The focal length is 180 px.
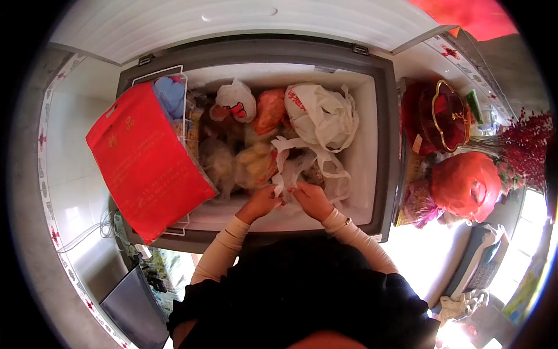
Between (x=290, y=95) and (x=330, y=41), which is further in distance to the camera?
(x=290, y=95)

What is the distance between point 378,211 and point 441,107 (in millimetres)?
458

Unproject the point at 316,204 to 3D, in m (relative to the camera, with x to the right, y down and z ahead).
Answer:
(0.059, 0.053, 0.362)

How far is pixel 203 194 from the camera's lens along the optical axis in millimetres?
420

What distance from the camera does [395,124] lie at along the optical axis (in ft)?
1.304

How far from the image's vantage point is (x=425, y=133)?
1.693 feet

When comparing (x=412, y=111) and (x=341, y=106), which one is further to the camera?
(x=412, y=111)

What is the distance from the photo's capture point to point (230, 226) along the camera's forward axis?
1.156 feet

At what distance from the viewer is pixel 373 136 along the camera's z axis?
17.51 inches

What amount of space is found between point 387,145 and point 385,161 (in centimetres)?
4.2

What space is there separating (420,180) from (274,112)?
62.3 centimetres

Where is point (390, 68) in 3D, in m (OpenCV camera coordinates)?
(0.288, -0.307, 0.365)

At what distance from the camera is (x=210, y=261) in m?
0.317

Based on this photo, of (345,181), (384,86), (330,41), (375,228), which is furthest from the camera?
(345,181)

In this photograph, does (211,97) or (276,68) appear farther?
(211,97)

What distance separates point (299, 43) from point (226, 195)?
21.36 inches

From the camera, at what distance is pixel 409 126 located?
64.0cm

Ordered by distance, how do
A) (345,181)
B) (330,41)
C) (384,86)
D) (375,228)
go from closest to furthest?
(330,41), (384,86), (375,228), (345,181)

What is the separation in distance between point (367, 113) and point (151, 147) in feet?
1.962

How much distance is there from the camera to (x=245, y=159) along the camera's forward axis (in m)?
0.646

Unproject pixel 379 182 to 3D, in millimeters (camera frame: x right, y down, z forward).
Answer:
(251, 13, 438)

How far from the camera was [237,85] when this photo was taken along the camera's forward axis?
1.511 feet

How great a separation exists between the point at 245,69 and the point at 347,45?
27.9 centimetres
